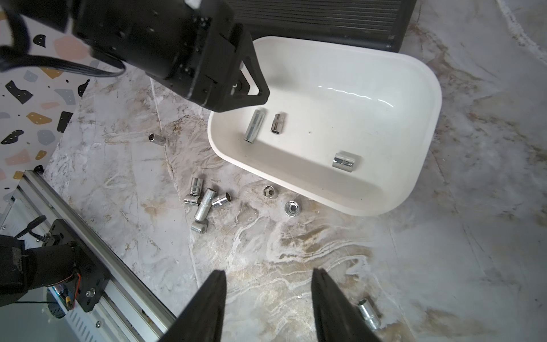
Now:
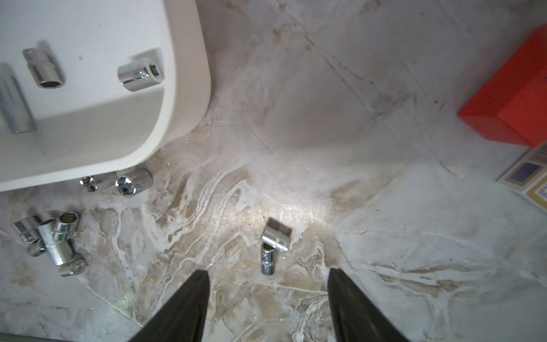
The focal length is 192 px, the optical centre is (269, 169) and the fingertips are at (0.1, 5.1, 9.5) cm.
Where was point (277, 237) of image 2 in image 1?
[372, 313]
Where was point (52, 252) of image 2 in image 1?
[200, 208]
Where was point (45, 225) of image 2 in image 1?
[211, 191]
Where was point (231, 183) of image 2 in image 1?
[354, 251]
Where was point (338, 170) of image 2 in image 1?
[441, 297]
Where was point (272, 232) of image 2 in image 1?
[370, 307]
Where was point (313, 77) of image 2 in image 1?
[448, 229]
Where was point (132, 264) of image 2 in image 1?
[238, 254]
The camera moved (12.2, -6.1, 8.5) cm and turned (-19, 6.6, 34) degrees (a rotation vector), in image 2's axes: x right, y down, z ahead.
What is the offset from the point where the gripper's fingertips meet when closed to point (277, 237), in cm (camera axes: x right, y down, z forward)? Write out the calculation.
Same point in image 1: (372, 313)
Lens distortion: small
With the camera's turn undone = (372, 313) rotated by (19, -6.6, -34) degrees = (371, 170)
Disparity in x = 371 − 277 = 94 px
Pixels from centre = 371 − 269 = 102 px
Depth = (focal length × move right − pixels from centre × move ahead) ÷ disparity = (192 × 12.2 − 102 × 8.5) ÷ 94 = (2342.4 − 867) ÷ 94 = 1475.4 ÷ 94 = 15.7 cm
Right of the camera ≈ 0.6 cm
Down from the camera ≈ 5.1 cm
From the fingertips = (right, down, depth) − fingertips = (0.6, 5.1, 15.7) − (0.1, 5.1, 9.5) = (0.5, 0.0, 6.2) cm
Would the fingertips close on that exact spot? no
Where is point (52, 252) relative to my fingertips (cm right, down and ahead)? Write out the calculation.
Same point in image 1: (200, 208)
Lens distortion: small
With the camera's turn undone = (200, 208) rotated by (19, -6.6, -34) degrees = (195, 186)
Disparity in x = 195 − 52 = 143 px
Pixels from centre = 195 − 269 = -74 px
Depth = (focal length × move right − pixels from centre × move ahead) ÷ disparity = (192 × 12.2 − (-74) × 8.5) ÷ 143 = (2342.4 − (-629)) ÷ 143 = 2971.4 ÷ 143 = 20.8 cm
Right of the camera ≈ -23.5 cm
Down from the camera ≈ 8.3 cm
From the fingertips = (right, down, depth) − fingertips = (-23.5, 8.3, 20.8) − (0.1, 5.1, 9.5) = (-23.6, 3.2, 11.3) cm
Would the fingertips close on that exact spot? no
